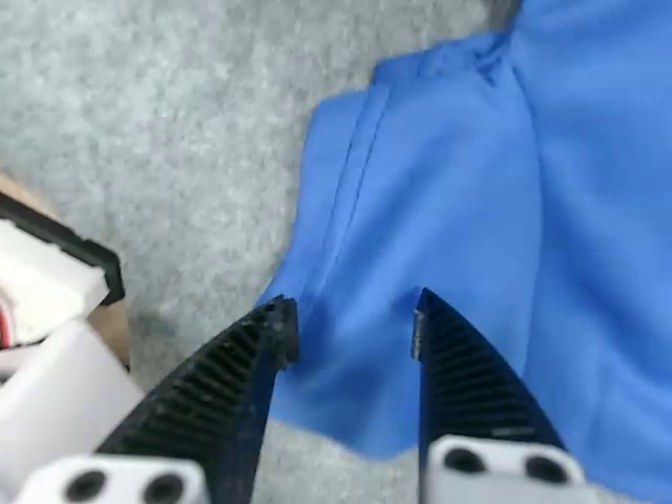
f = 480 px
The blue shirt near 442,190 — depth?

It's about 13.7 centimetres away.

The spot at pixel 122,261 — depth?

It's about 16.3 centimetres away.

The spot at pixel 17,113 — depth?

It's about 14.2 centimetres away.

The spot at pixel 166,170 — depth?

It's about 14.8 centimetres away.

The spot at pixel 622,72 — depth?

It's about 11.7 centimetres away.

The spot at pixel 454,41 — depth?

It's about 12.5 centimetres away.

